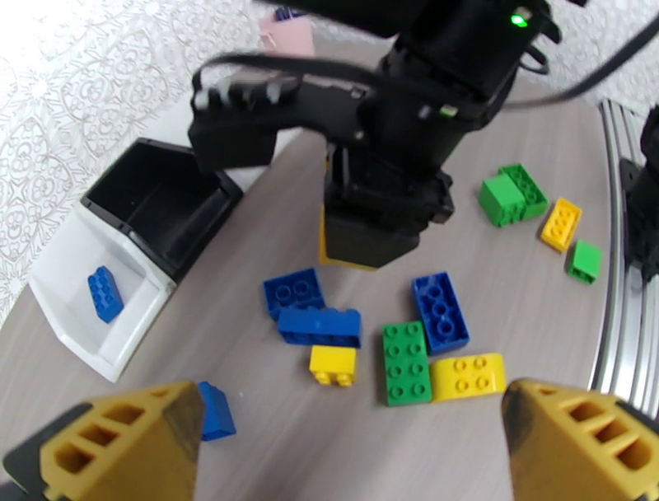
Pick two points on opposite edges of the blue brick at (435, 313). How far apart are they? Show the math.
True size ~ 3.2 cm
Edges: (421, 317), (460, 307)
Apparent size = sqrt((460 - 421)**2 + (317 - 307)**2) = 40 px
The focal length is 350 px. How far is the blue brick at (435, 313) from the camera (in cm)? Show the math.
Distance = focal length * true size / apparent size = 350 * 3.2 / 40 = 28.0 cm
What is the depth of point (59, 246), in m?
0.296
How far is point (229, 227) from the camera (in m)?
0.366
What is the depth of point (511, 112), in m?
0.453
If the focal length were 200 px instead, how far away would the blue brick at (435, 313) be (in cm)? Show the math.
Distance = focal length * true size / apparent size = 200 * 3.2 / 40 = 16.0 cm
